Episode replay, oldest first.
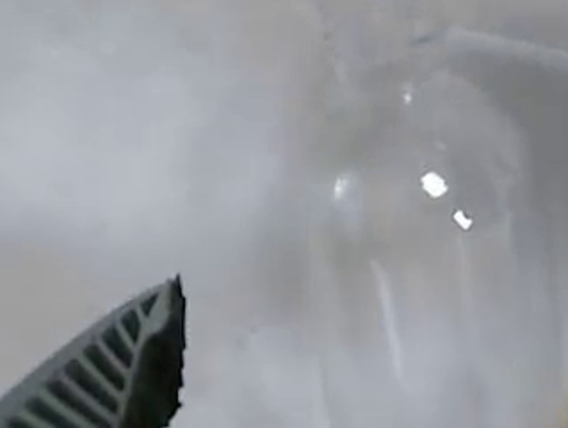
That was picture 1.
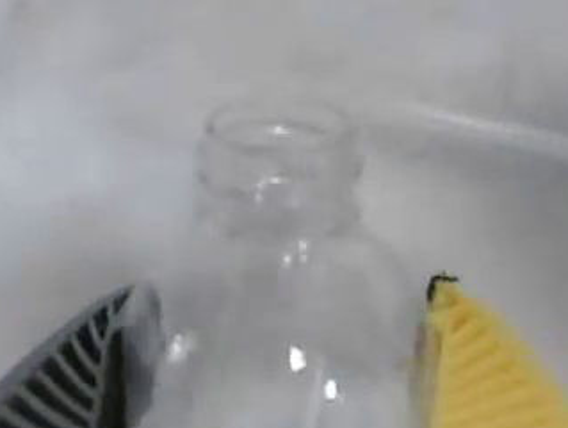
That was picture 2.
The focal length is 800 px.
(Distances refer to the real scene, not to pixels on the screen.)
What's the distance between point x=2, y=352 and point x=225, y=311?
around 38 millimeters
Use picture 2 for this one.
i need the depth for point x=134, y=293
around 136 millimeters
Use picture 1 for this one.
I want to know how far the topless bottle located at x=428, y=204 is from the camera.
around 157 millimeters
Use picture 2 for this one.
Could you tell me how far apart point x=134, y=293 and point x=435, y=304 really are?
around 51 millimeters
